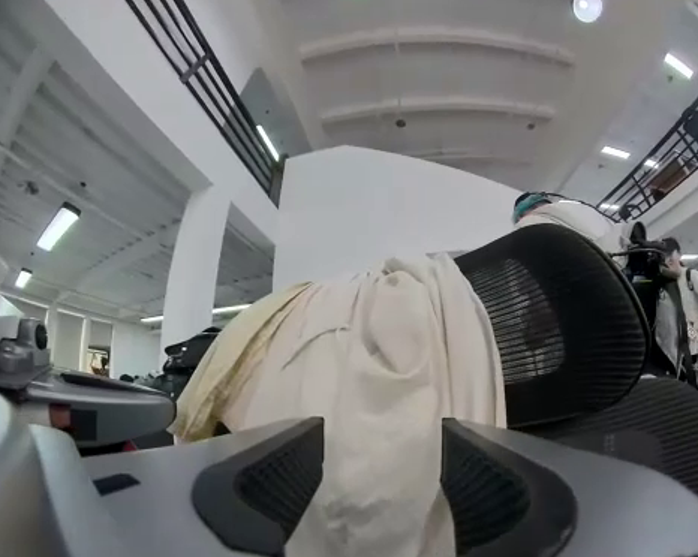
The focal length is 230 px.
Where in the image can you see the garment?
(376,524)

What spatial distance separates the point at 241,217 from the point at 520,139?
6523 millimetres

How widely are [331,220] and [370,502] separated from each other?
2347 mm

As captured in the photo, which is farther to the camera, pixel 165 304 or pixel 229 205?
pixel 229 205

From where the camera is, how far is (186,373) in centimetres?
61.4

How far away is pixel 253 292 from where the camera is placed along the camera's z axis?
153.32 inches

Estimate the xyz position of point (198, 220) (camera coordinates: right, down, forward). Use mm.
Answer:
(-1011, -405, 1409)

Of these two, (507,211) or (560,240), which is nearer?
(560,240)

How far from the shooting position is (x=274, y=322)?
0.707ft

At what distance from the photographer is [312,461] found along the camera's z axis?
8.1 centimetres

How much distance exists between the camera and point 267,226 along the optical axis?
2218 mm

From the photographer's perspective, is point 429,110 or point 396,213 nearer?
point 396,213

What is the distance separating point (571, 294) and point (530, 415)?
82mm

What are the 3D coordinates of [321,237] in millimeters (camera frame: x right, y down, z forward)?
(-277, -411, 2269)

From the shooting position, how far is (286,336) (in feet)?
0.649

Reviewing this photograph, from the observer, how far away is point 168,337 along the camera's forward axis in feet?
3.698

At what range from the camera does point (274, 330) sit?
209 millimetres

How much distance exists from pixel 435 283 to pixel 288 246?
2.286 m
